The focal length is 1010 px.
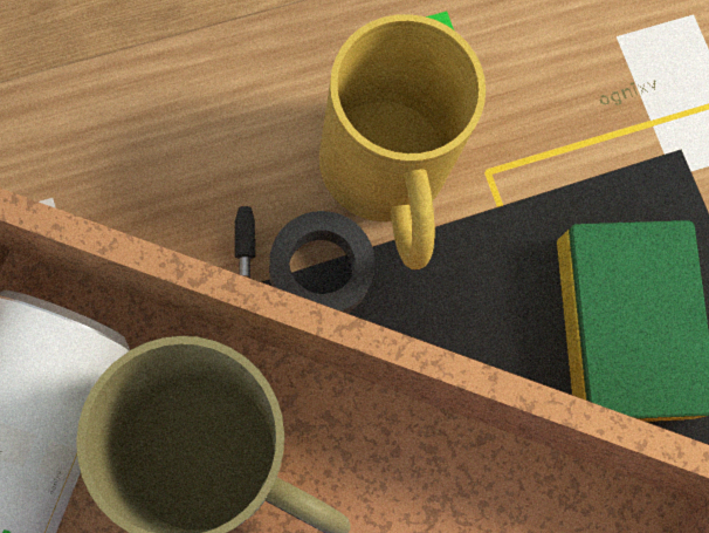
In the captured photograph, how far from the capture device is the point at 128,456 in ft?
1.550

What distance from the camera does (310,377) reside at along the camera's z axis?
49.3 cm

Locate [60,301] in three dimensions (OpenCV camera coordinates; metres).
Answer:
(-0.145, 0.017, 0.491)

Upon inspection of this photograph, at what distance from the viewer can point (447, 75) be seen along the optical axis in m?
0.473

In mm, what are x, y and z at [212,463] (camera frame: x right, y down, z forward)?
(-67, 93, 475)

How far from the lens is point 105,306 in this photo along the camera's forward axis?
1.615ft

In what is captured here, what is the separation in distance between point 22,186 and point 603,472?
0.322 meters

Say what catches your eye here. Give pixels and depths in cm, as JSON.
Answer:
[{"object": "plug", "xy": [245, 239], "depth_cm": 50.1}, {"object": "sponge", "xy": [638, 319], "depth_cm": 48.9}]

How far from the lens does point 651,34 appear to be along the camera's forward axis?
0.558 m

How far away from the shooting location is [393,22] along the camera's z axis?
0.443 meters

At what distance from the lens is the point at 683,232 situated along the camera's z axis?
1.644 feet

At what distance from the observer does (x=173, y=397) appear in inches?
18.92
